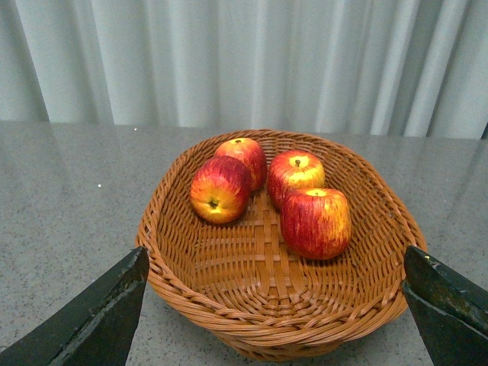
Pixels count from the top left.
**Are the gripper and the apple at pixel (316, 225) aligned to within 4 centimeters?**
no

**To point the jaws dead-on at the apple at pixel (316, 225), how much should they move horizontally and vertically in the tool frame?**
right: 5.4 centimeters, down: 9.0 centimeters

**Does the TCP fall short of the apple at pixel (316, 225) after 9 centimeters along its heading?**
yes

